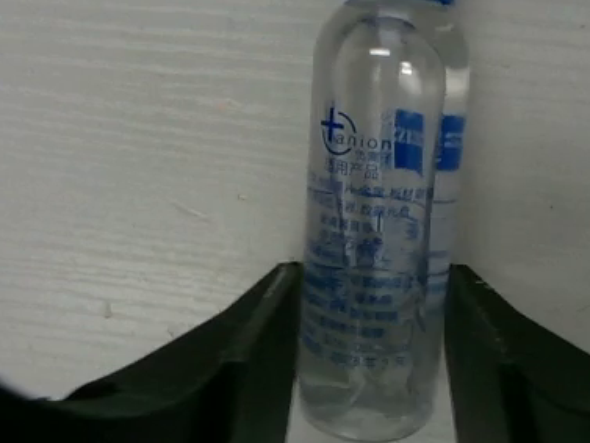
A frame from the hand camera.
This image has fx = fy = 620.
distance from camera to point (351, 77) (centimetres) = 11.6
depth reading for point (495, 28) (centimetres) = 13.2
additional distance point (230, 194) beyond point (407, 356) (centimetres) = 2.4
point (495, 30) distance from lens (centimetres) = 13.2
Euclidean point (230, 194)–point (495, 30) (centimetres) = 7.2
